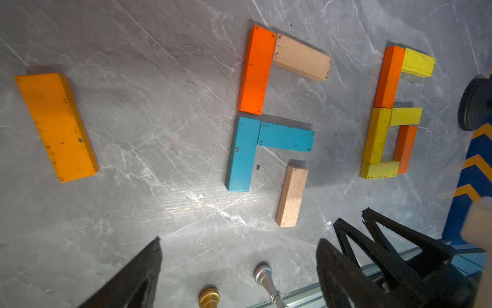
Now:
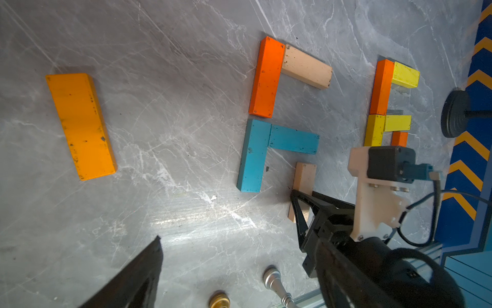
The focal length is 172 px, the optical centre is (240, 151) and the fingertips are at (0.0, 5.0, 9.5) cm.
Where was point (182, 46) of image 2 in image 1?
[161, 39]
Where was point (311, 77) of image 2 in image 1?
[306, 69]
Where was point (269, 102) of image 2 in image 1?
[259, 98]
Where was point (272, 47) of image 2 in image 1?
[261, 37]
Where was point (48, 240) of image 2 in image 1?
[36, 237]
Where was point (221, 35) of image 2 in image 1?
[204, 25]
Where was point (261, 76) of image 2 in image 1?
[249, 70]
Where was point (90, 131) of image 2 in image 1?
[66, 132]
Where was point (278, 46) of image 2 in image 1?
[268, 36]
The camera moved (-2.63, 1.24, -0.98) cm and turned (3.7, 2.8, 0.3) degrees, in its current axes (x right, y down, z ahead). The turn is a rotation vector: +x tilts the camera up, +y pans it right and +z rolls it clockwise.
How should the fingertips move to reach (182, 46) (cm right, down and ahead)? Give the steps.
Match in image 1: (161, 39)
Lens distortion: small
Corrected for the turn = (161, 39) rotated by (-3.7, -2.8, -0.3) degrees = (153, 52)
Parallax in x = 153 − 182 = -29 px
Pixels from centre = 153 − 240 = -87 px
Depth = (focal length × move right − pixels from centre × move ahead) / parallax = (172 × (-2.63) − (-87) × (-0.98)) / (-29) = (-452.36 − 85.26) / (-29) = -537.62 / (-29) = 18.5 cm
Right of the camera ≈ -6.2 cm
Down from the camera ≈ -10.5 cm
From the fingertips = (right, down, depth) − fingertips = (-6.2, -10.5, 18.5) − (0.0, 5.0, 9.5) = (-6.2, -15.5, 9.0) cm
Between the fingers? no
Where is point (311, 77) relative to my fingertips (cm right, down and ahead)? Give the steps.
Match in image 1: (306, 69)
Lens distortion: small
Corrected for the turn = (306, 69) rotated by (-3.7, -2.8, -0.3) degrees = (294, 83)
Parallax in x = 294 − 311 = -17 px
Pixels from centre = 294 − 240 = 54 px
Depth = (focal length × move right − pixels from centre × move ahead) / parallax = (172 × (-2.63) − 54 × (-0.98)) / (-17) = (-452.36 − (-52.92)) / (-17) = -399.44 / (-17) = 23.5 cm
Right of the camera ≈ 9.7 cm
Down from the camera ≈ -9.4 cm
From the fingertips = (right, down, depth) − fingertips = (9.7, -9.4, 23.5) − (0.0, 5.0, 9.5) = (9.7, -14.4, 14.0) cm
Between the fingers? no
